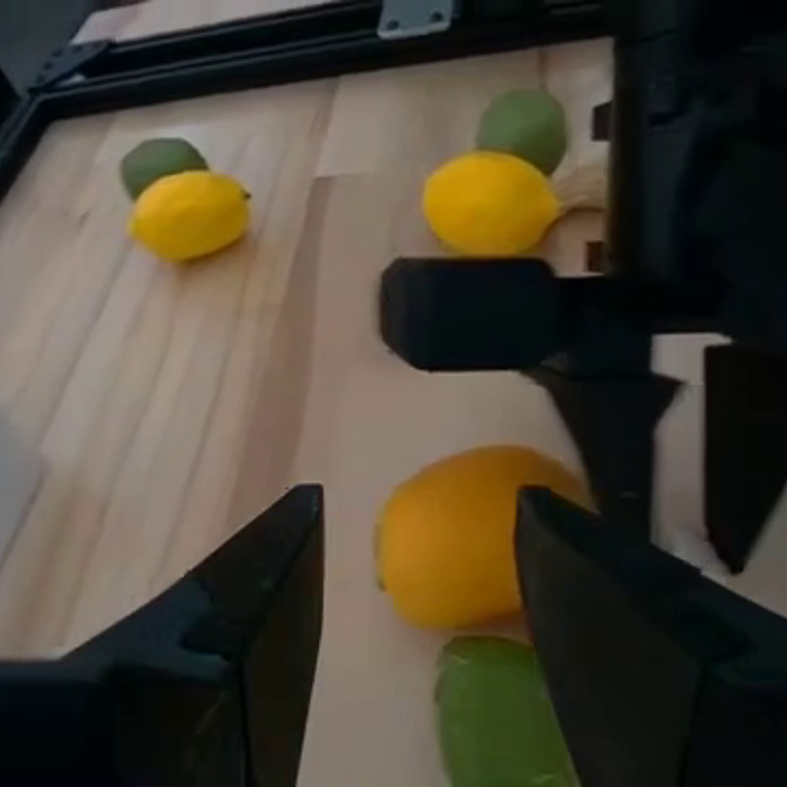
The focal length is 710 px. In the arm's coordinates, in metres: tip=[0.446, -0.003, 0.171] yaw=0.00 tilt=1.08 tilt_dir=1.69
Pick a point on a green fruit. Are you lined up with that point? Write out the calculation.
Green fruit: pixel (503, 711)
Where the gripper would land if lowered vertically: (495, 752)
Offset right in the image ~ 0.004 m
Offset up in the image ~ 0.010 m
Image right, in the arm's axes = (cos(yaw), sin(yaw)) = (cos(0.00), sin(0.00)) = (1.000, 0.000)
Image up, in the arm's axes = (-sin(yaw), cos(yaw)) = (0.000, 1.000)
Move = offset right * image right + offset up * image up = 0.004 * (1.000, 0.000) + 0.010 * (0.000, 1.000) = (0.004, 0.010) m
Goal = tip + move = (0.446, -0.003) + (0.004, 0.010) = (0.450, 0.007) m
Distance to move = sqrt(0.004**2 + 0.010**2) = 0.011 m
Lined up (within 0.02 m)? 0.011 < 0.02, so yes
